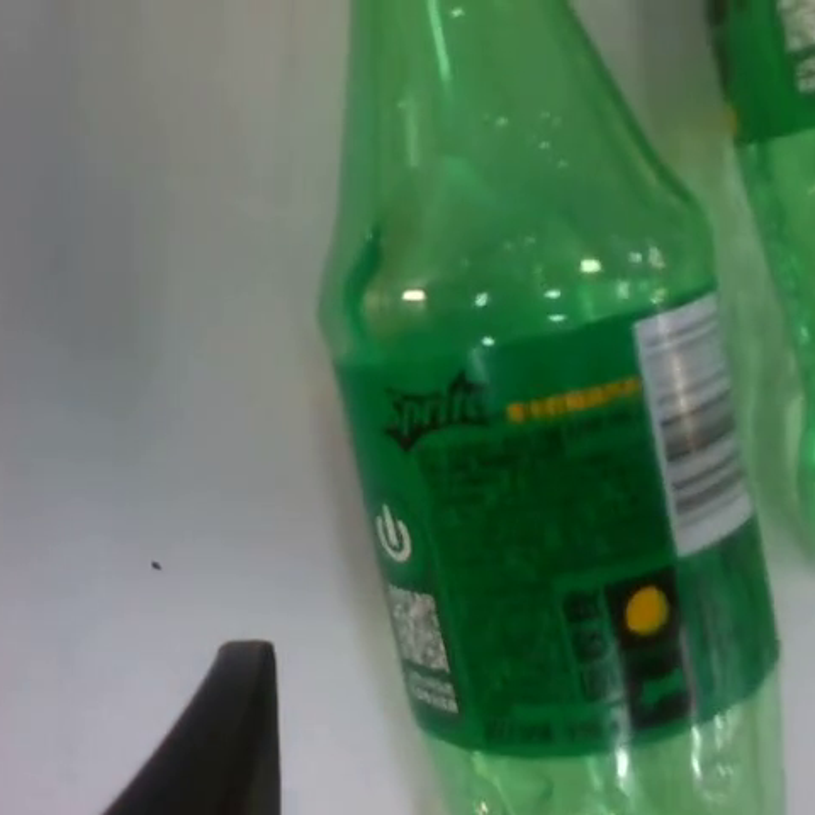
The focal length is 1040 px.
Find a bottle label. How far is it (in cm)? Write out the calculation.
Pixel: (564, 530)
Edges: (528, 342), (606, 749)
Size in pixels = sqrt((606 - 528)**2 + (749 - 342)**2) = 414 px
True size ~ 5.7 cm
Depth = focal length * true size / size in pixels = 1040 * 5.7 / 414 = 14.3 cm
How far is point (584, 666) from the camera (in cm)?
14.0
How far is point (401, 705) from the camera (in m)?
0.198
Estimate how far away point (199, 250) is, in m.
0.181
